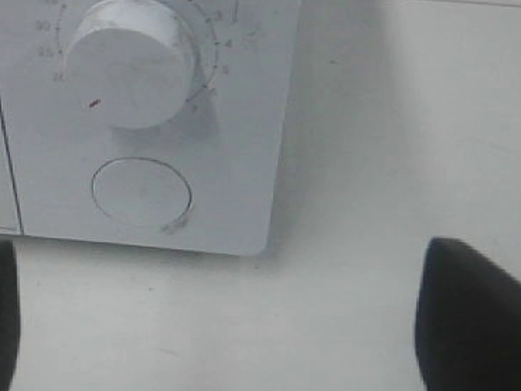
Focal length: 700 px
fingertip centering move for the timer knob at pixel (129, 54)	0.9 inches left, then 0.6 inches up
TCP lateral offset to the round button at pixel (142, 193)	1.0 inches left
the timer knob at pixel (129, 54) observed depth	7.7 inches
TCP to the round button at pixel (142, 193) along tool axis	4.9 inches
